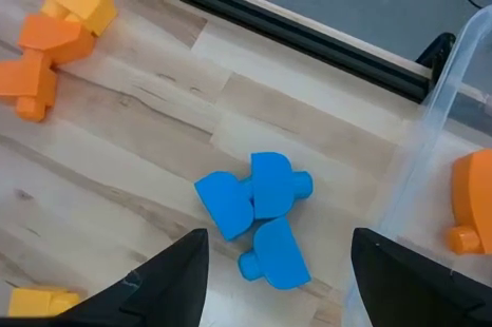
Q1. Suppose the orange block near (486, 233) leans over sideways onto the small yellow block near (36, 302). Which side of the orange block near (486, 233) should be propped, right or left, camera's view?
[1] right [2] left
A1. 2

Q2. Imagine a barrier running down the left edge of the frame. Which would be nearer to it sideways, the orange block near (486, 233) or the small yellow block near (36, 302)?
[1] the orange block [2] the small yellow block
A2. 2

